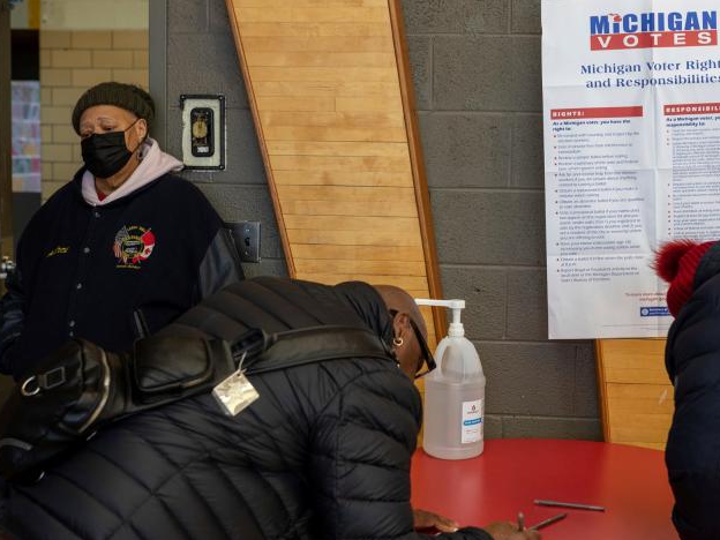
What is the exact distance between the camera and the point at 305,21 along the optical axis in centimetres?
254

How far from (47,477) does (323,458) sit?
404 millimetres

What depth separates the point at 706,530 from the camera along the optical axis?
1.48 metres

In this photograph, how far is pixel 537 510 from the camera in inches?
72.0

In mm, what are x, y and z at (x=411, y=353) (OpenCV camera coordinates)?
(95, 154, 1694)

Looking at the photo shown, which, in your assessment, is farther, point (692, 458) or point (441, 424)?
point (441, 424)

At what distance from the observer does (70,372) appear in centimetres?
135

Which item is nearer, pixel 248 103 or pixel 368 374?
pixel 368 374

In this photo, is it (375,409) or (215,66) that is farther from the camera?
(215,66)

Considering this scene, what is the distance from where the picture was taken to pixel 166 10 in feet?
8.85

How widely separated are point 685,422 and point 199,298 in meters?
1.43

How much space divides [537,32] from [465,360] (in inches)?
37.5

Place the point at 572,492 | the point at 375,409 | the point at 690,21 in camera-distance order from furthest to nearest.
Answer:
the point at 690,21
the point at 572,492
the point at 375,409

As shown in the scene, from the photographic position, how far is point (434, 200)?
262 centimetres

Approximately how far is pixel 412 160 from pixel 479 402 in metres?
0.71

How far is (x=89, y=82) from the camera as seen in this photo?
18.1ft

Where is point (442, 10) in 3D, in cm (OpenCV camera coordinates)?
(23, -73, 258)

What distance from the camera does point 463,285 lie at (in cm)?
263

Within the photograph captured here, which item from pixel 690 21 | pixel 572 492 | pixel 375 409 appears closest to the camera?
pixel 375 409

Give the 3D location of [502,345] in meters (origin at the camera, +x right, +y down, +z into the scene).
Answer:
(0.41, 0.22, 2.62)

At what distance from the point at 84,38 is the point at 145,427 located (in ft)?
15.1

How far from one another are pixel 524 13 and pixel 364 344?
56.3 inches

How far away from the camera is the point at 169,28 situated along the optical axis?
2.71 metres
